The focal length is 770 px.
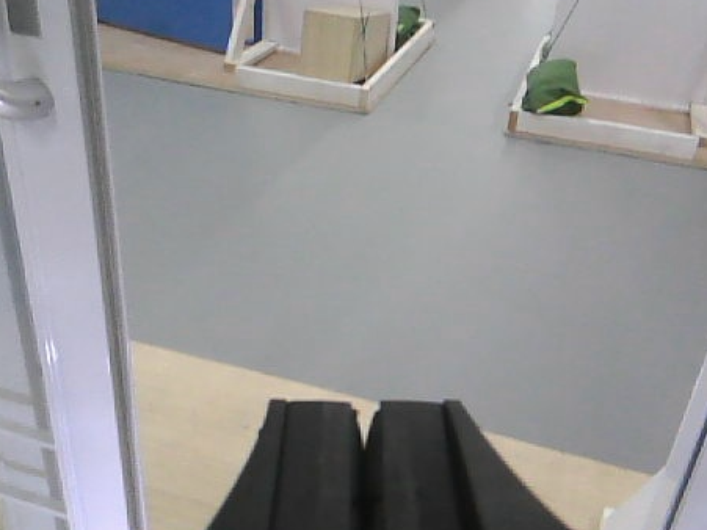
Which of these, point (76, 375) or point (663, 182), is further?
point (663, 182)

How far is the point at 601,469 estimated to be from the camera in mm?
1337

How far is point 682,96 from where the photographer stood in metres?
3.052

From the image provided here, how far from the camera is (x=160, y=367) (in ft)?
4.933

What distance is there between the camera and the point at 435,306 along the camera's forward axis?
5.797 feet

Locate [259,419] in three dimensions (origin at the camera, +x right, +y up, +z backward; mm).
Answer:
(-173, -286, -1452)

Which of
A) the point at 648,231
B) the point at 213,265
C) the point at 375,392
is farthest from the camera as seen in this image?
the point at 648,231

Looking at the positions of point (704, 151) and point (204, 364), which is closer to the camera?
point (204, 364)

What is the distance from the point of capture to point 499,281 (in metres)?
1.878

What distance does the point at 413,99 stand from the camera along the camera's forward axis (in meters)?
3.017

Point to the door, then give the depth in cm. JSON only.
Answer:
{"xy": [19, 290], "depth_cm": 74.5}

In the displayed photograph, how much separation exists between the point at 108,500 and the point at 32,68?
1.529 feet

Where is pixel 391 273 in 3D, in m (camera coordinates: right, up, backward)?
(0.092, -0.021, -1.878)

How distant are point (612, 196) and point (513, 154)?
1.263 feet

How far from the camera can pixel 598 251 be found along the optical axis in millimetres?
2039

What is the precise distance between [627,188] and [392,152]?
0.745m

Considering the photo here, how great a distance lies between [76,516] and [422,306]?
1026 mm

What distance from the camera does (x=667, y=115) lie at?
3015mm
